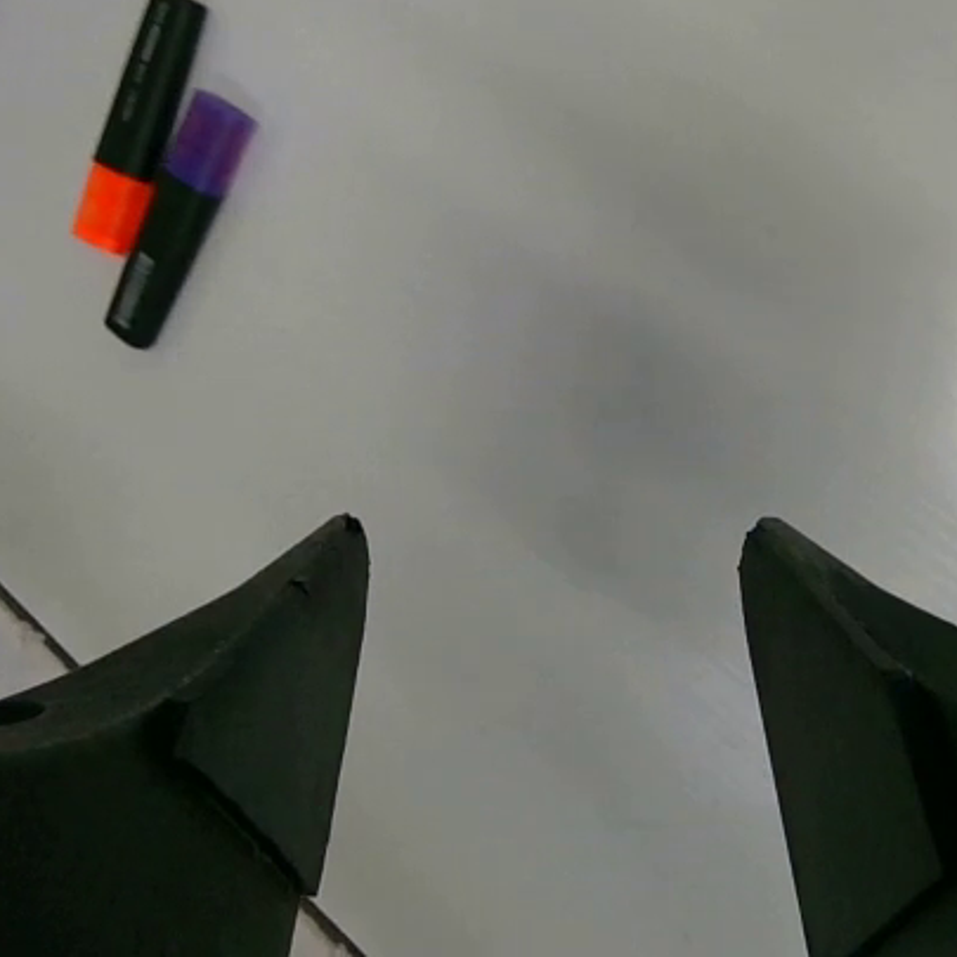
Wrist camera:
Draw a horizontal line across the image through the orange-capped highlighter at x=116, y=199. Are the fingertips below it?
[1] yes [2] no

1

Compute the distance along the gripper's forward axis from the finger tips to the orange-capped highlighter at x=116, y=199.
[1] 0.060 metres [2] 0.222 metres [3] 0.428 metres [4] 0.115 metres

2

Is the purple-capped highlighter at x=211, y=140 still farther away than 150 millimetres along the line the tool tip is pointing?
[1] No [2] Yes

2

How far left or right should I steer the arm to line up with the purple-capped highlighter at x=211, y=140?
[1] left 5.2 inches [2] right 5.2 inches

1

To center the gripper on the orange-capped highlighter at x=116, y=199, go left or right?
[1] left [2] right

1

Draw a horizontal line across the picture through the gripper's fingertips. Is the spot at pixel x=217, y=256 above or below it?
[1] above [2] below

1

